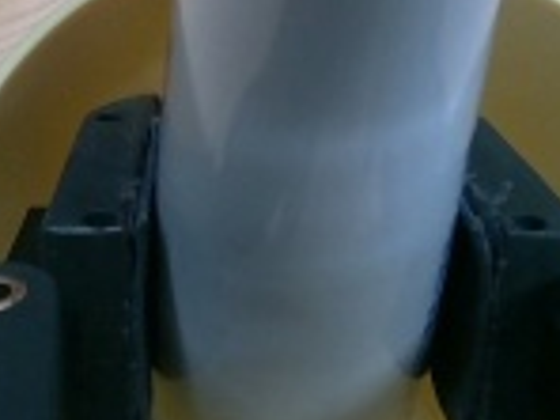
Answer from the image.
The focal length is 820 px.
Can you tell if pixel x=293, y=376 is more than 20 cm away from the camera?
no
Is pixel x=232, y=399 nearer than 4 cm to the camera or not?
no
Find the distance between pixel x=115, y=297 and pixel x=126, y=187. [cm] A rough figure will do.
Estimated: 1 cm.
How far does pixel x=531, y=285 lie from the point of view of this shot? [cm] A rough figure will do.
That's 8 cm.
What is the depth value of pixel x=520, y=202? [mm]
It's about 82 mm away.
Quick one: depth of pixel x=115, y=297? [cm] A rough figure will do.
I'd estimate 8 cm.
